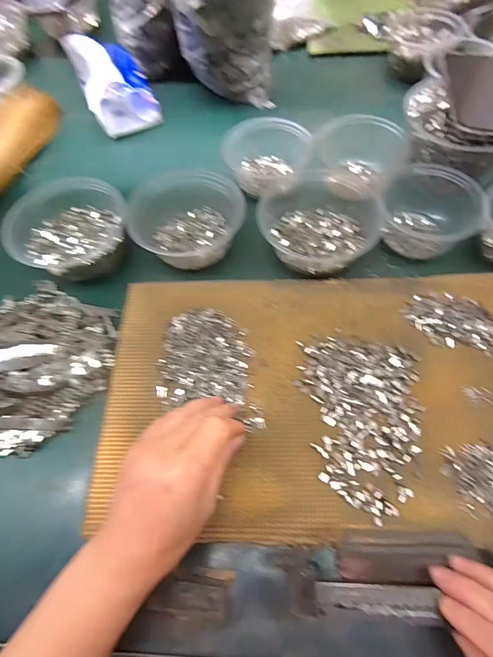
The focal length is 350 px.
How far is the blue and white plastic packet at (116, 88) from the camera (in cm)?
55.9
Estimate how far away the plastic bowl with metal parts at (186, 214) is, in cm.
42.7
